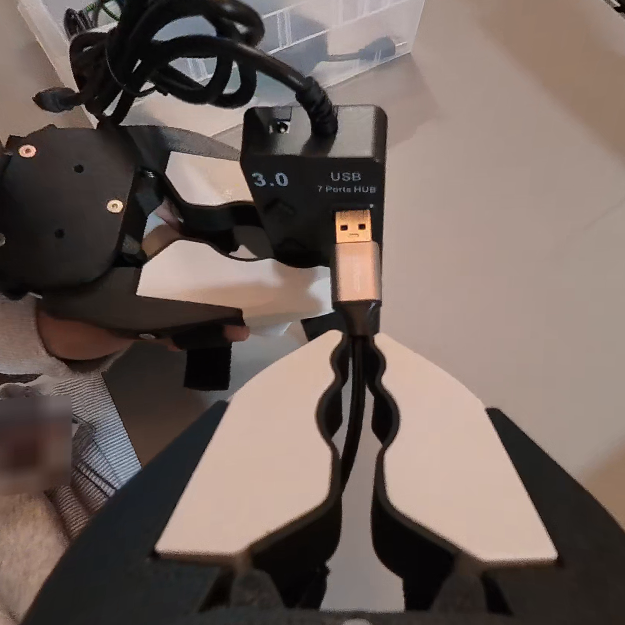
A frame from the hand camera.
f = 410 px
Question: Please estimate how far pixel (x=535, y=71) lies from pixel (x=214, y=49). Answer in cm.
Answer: 38.5 cm.

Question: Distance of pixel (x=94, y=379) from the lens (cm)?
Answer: 30.0 cm.

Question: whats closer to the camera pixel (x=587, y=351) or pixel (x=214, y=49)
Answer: Pixel (x=214, y=49).

